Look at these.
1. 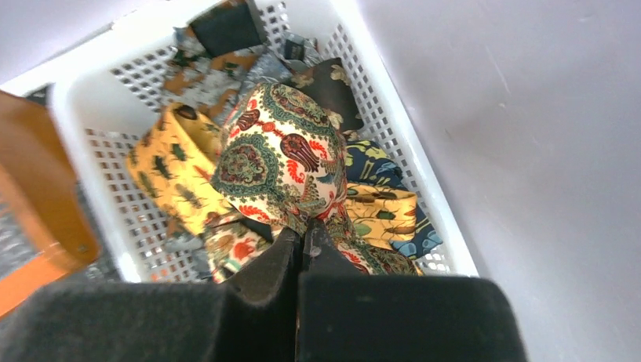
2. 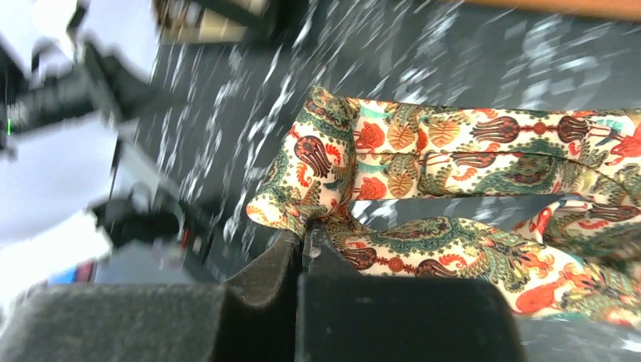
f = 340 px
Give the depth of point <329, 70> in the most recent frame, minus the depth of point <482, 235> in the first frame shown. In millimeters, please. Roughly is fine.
176 mm
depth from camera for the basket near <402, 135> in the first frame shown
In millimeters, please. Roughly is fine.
288 mm
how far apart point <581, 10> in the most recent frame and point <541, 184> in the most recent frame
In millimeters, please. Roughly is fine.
189 mm
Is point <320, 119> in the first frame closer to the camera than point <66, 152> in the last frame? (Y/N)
Y
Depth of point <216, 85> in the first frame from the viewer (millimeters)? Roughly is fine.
326 mm
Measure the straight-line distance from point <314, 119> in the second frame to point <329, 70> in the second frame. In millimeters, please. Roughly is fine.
323 mm
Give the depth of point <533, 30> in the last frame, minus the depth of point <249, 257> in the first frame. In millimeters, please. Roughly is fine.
41 mm
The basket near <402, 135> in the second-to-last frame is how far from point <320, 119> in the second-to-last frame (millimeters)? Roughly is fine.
159 mm
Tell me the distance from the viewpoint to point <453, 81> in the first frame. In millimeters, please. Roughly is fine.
211 mm
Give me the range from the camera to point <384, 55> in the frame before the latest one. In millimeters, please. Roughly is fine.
270 mm
